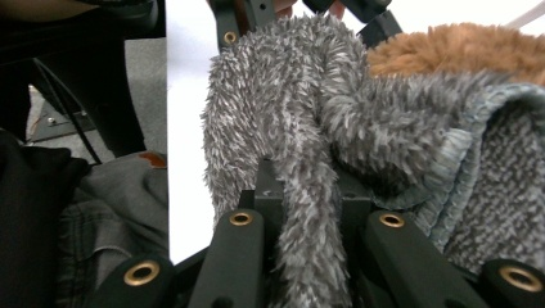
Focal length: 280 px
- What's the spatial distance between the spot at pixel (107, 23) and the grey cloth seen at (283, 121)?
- 312 mm
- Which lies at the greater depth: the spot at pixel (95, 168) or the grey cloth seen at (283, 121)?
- The spot at pixel (95, 168)
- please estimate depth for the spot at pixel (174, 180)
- 220 mm
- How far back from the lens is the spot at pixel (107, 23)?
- 304 mm
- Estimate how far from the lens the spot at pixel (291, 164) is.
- 82 mm
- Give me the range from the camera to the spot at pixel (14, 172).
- 216 mm
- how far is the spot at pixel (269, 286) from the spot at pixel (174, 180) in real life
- 169 mm
